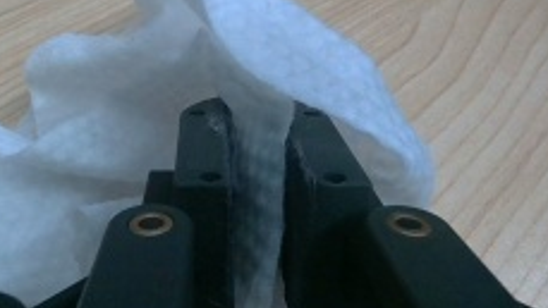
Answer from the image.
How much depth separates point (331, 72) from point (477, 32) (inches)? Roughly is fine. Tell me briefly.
Point (477, 32) is 3 inches farther back.
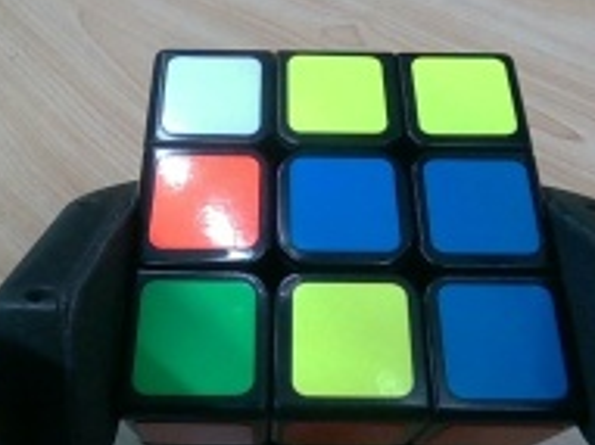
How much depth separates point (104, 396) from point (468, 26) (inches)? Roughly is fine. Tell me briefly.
Point (468, 26) is 7 inches farther back.
